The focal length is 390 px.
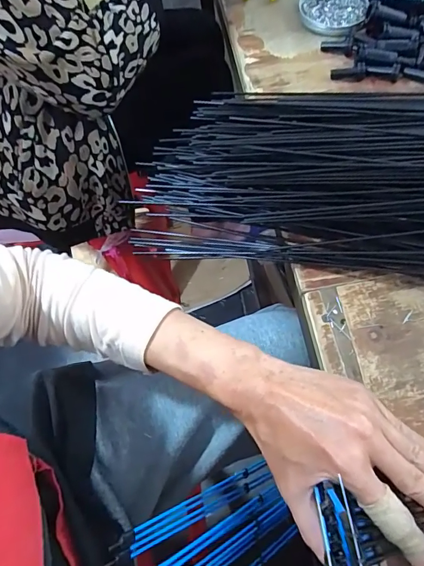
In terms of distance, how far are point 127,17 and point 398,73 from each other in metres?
0.349

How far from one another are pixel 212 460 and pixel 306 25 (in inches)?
20.72

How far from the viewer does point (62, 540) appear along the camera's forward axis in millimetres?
379

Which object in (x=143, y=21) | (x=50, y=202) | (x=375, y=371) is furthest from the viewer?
(x=50, y=202)

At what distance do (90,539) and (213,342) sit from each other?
0.242m

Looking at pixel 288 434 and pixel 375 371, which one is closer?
pixel 288 434

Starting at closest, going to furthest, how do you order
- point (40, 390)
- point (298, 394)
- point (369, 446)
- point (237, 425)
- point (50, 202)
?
point (369, 446), point (298, 394), point (237, 425), point (40, 390), point (50, 202)

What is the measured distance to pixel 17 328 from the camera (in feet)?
1.156

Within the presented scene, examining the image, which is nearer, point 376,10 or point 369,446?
point 369,446

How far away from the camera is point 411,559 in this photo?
24.3 centimetres

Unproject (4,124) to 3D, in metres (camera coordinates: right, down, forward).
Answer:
(-0.283, -0.217, 0.557)

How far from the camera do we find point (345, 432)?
25.7 cm

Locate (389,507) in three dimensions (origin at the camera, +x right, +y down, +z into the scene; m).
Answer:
(0.112, 0.141, 0.243)

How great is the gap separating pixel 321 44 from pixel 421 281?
1.057 ft

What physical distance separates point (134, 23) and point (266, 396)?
0.501 m

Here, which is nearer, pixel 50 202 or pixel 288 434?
pixel 288 434

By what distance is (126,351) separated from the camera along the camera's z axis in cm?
33.1

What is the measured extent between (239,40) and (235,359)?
1.351 feet

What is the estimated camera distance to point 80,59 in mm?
481

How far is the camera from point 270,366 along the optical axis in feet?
0.985

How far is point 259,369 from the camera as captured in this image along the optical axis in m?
0.299

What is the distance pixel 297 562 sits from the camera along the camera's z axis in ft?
2.653

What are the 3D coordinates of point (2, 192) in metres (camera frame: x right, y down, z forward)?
(-0.315, -0.138, 0.617)
